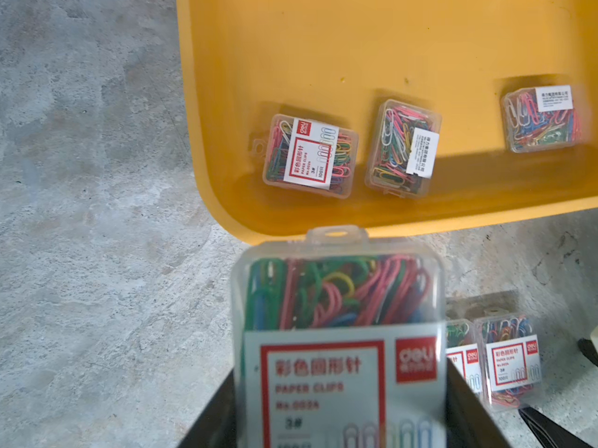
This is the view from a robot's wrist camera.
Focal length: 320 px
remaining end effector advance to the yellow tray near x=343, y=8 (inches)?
10.2 inches
